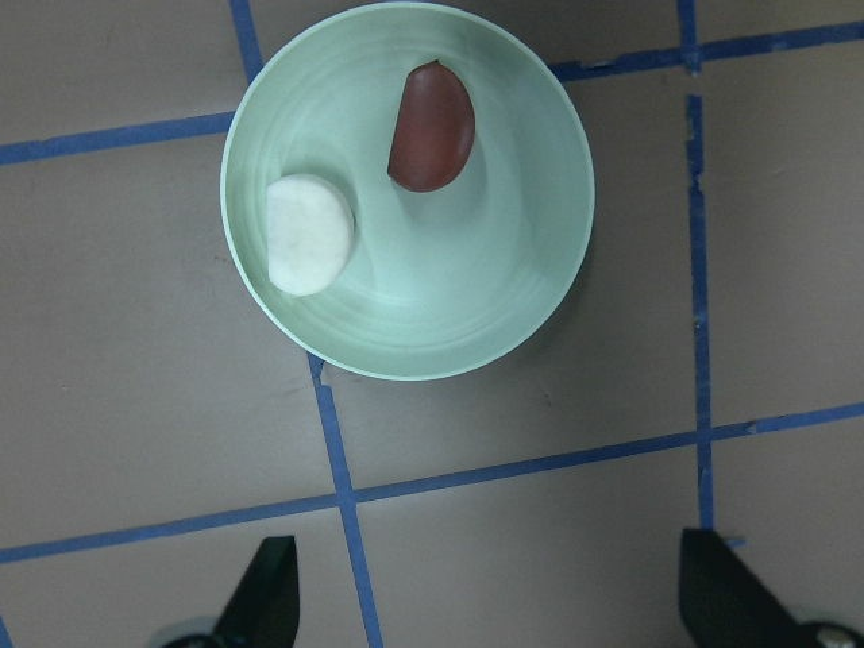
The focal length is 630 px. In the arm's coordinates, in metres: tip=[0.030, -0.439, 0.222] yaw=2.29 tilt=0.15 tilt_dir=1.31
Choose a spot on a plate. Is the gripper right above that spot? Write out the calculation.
Plate: at (456, 270)
Where the gripper would land: (427, 339)
Error right in the picture ≈ 0.019 m
Error up in the picture ≈ 0.040 m
Picture right, in the arm's axes = (cos(yaw), sin(yaw)) = (cos(2.29), sin(2.29)) = (-0.659, 0.752)
Picture up, in the arm's axes = (-sin(yaw), cos(yaw)) = (-0.752, -0.659)
Move = error right · picture right + error up · picture up = 0.019 · (-0.659, 0.752) + 0.040 · (-0.752, -0.659) = (-0.043, -0.012) m
New position = tip + move = (0.030, -0.439) + (-0.043, -0.012) = (-0.013, -0.451) m
Distance to move = √((-0.043)² + (-0.012)²) = 0.045 m
Lined up (within 0.02 m)? 0.045 ≥ 0.02, so no
